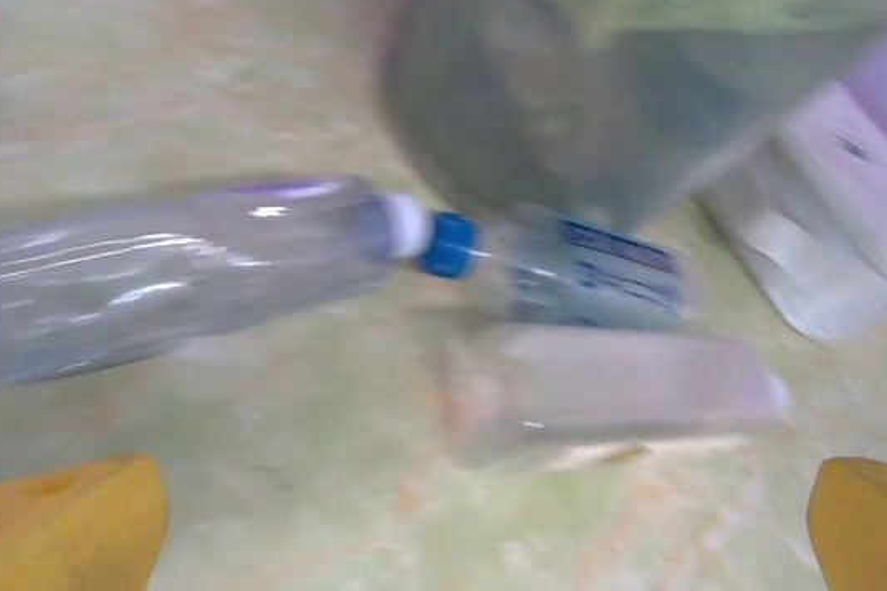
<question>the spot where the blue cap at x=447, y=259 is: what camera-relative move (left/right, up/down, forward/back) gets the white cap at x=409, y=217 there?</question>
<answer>right 1.7 centimetres; down 1.9 centimetres; forward 0.8 centimetres</answer>
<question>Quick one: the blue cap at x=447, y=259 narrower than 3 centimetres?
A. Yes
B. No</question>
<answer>A</answer>
